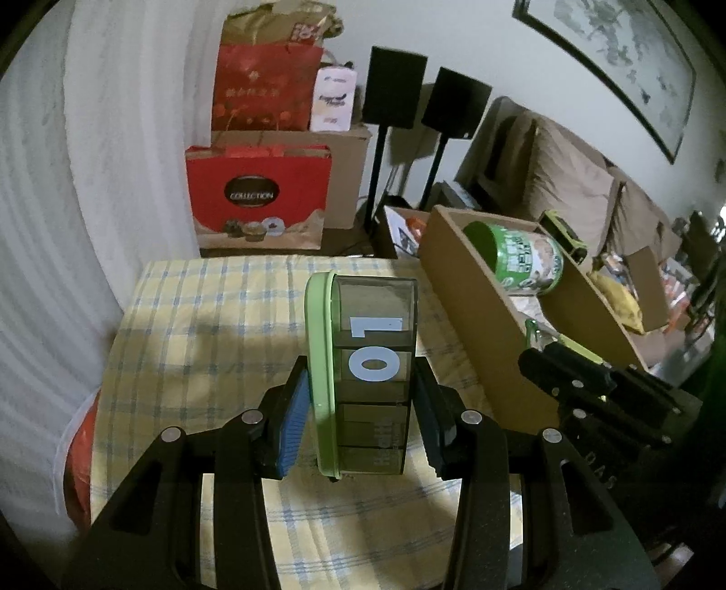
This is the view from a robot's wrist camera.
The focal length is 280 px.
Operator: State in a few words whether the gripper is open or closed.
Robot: Partly open, gripping an object
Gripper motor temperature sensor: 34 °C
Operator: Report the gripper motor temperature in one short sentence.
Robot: The gripper motor temperature is 34 °C.
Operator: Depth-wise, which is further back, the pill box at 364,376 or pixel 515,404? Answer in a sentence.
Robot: That's pixel 515,404.
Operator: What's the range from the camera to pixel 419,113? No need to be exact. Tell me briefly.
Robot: 876 millimetres or so.
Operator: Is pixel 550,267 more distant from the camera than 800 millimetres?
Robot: No
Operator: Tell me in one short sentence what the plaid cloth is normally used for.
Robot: It is normally used to cover and protect a table.
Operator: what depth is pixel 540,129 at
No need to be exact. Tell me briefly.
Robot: 701 millimetres.
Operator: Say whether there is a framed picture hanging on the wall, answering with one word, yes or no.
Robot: Yes
